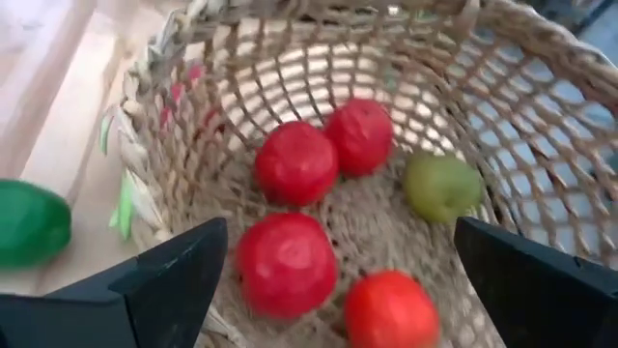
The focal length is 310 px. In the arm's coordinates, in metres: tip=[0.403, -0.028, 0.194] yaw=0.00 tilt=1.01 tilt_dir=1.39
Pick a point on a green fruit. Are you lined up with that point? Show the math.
Green fruit: pixel (35, 211)
Going straight down, the gripper lands at: (257, 328)
Offset right in the image: about -0.170 m
Offset up in the image: about 0.056 m
Image right, in the arm's axes = (cos(yaw), sin(yaw)) = (cos(0.00), sin(0.00)) = (1.000, 0.000)
Image up, in the arm's axes = (-sin(yaw), cos(yaw)) = (0.000, 1.000)
Move = offset right * image right + offset up * image up = -0.170 * (1.000, 0.000) + 0.056 * (0.000, 1.000) = (-0.170, 0.056) m
New position = tip + move = (0.403, -0.028) + (-0.170, 0.056) = (0.233, 0.028) m
Length of the move = sqrt((-0.170)^2 + 0.056^2) = 0.179 m
Lined up (within 0.02 m)? 0.179 >= 0.02, so no
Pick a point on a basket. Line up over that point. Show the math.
Basket: pixel (496, 91)
Going straight down, the gripper lands at: (257, 328)
Offset right in the image: about 0.164 m
Offset up in the image: about 0.166 m
Image right, in the arm's axes = (cos(yaw), sin(yaw)) = (cos(0.00), sin(0.00)) = (1.000, 0.000)
Image up, in the arm's axes = (-sin(yaw), cos(yaw)) = (0.000, 1.000)
Move = offset right * image right + offset up * image up = 0.164 * (1.000, 0.000) + 0.166 * (0.000, 1.000) = (0.164, 0.166) m
New position = tip + move = (0.403, -0.028) + (0.164, 0.166) = (0.567, 0.138) m
Length of the move = sqrt(0.164^2 + 0.166^2) = 0.233 m
Lined up to begin with (within 0.02 m)? 0.233 >= 0.02, so no
